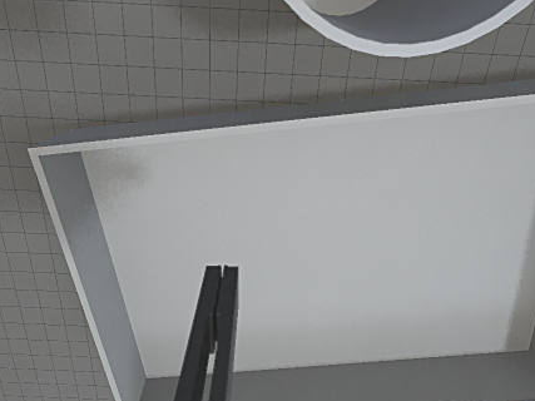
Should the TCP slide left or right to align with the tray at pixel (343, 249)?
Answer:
Right, that's it.
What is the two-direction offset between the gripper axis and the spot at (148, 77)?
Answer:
The offset is 4.5 cm to the left and 5.0 cm up.
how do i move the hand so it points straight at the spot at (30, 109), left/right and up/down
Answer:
10.8 cm to the left and 3.4 cm up.
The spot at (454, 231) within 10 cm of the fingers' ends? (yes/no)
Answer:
no
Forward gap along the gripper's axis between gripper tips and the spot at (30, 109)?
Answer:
Around 9.9 cm to go.
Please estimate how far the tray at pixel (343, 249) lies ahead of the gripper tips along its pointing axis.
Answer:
The tray at pixel (343, 249): 9.8 cm.
